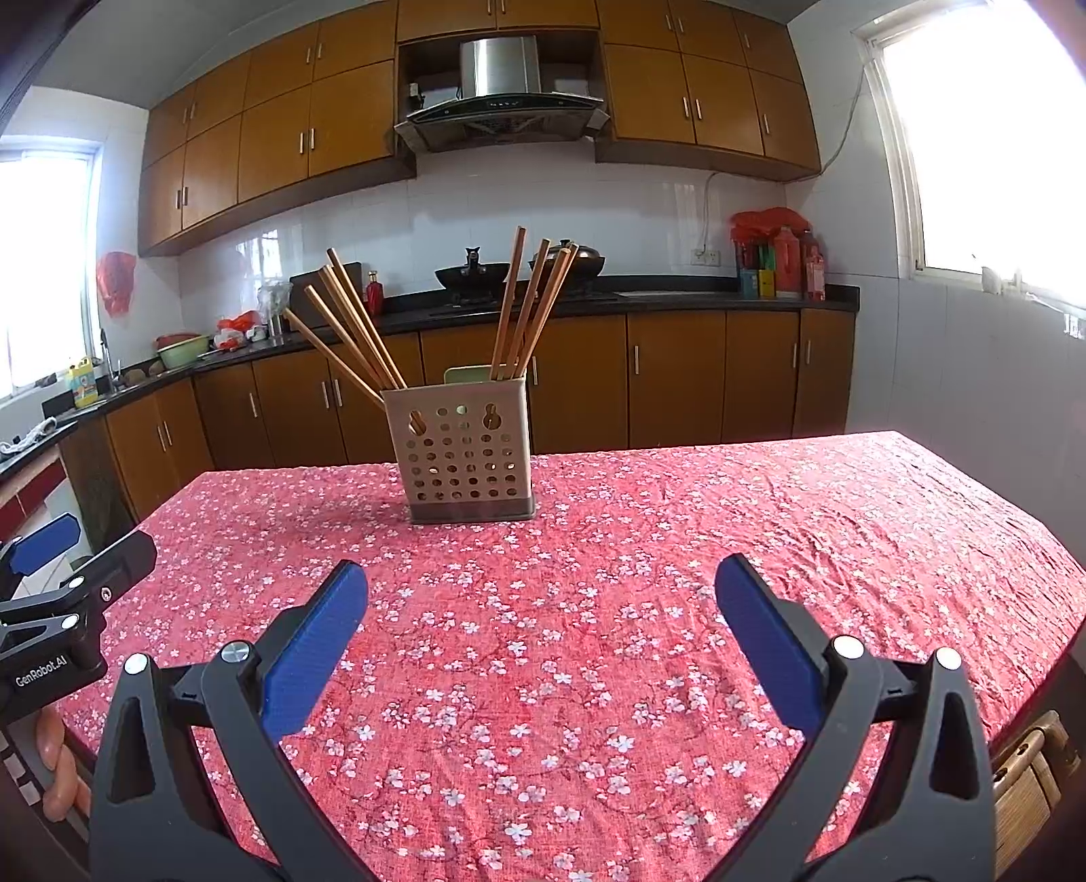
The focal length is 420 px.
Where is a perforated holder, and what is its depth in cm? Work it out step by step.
Pixel: (458, 436)
Edges: (397, 458), (528, 448)
Size in the image = sqrt((528 - 397)**2 + (458 - 448)**2) = 131 px
Actual size ~ 12.7 cm
Depth = focal length * actual size / size in the image = 420 * 12.7 / 131 = 40.7 cm
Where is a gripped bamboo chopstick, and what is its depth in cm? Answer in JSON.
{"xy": [499, 347], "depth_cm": 33.9}
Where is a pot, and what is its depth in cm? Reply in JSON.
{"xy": [476, 277], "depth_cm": 153.8}
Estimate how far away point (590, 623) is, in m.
0.28
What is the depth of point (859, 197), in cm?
125.8
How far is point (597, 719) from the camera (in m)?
0.20
